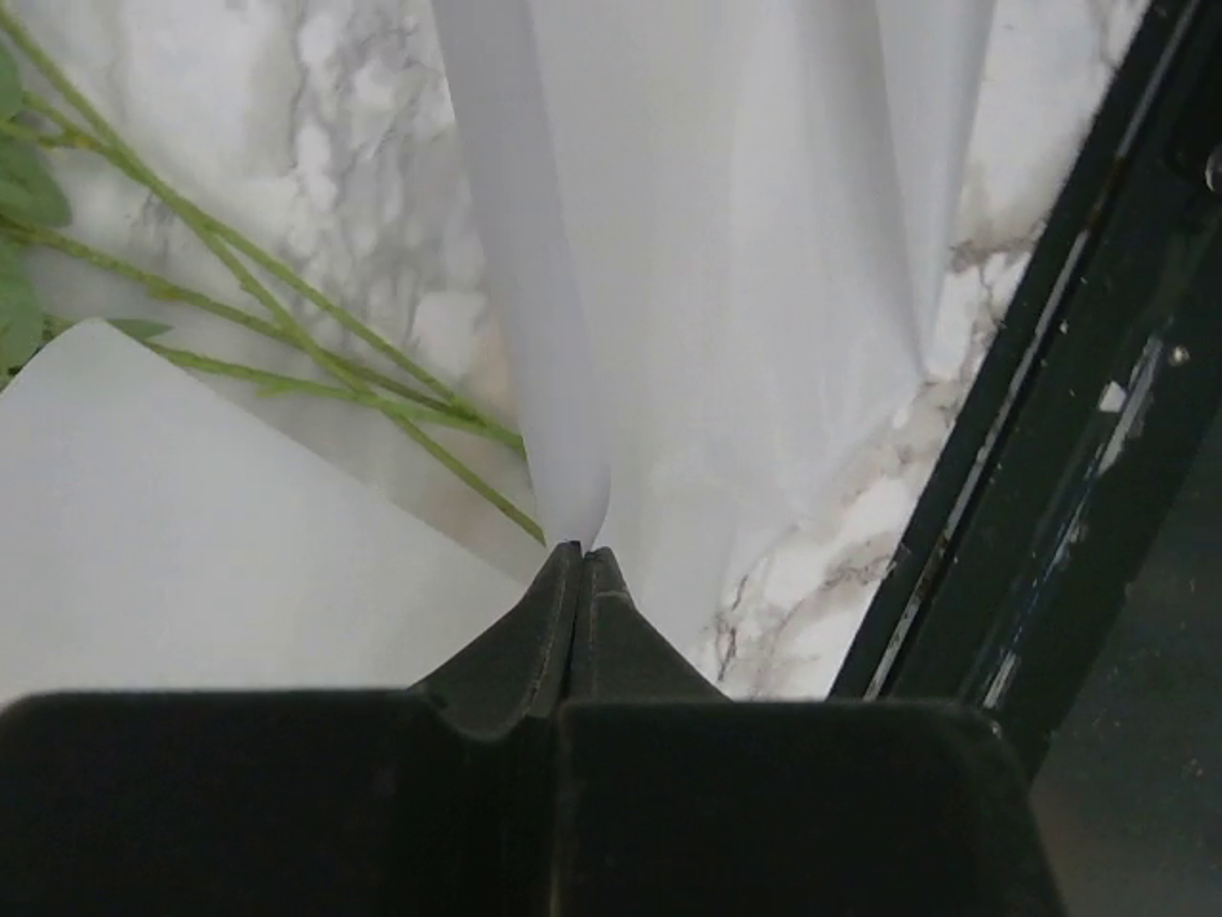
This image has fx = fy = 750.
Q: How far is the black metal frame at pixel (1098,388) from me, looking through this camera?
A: approx. 410 millimetres
